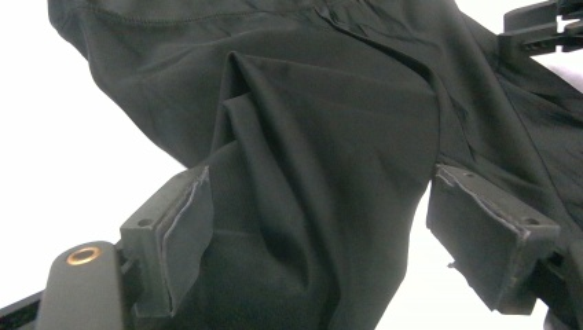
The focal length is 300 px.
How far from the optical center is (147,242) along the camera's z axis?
2.58 inches

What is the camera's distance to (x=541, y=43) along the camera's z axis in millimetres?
246

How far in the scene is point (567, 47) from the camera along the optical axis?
0.241m

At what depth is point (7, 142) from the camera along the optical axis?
0.150 m

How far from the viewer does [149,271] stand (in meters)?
0.067

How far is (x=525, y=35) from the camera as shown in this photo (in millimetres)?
248

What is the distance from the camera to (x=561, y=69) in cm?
29.1
